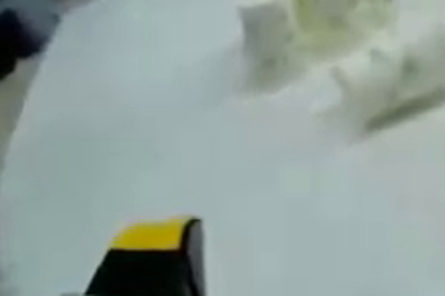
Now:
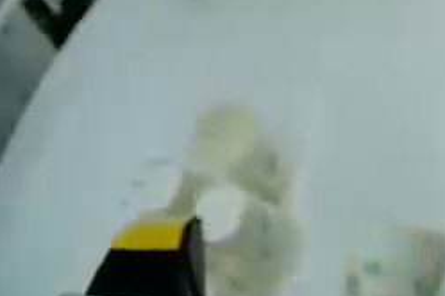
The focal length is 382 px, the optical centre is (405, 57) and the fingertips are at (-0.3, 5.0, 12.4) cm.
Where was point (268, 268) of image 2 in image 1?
[328, 37]
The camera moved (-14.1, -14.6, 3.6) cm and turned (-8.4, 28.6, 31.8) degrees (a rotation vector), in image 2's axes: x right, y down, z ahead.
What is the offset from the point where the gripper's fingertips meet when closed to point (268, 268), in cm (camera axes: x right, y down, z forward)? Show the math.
Match in image 1: (328, 37)
Lens distortion: too large to triangulate
Depth by eye ≈ 25.8 cm
Right of the camera ≈ -10.9 cm
Down from the camera ≈ 16.9 cm
From the fingertips = (right, down, depth) - fingertips = (-10.9, 16.9, 25.8) - (-0.3, 5.0, 12.4) = (-10.6, 11.9, 13.4) cm
Would closing now pinch that exact spot? no
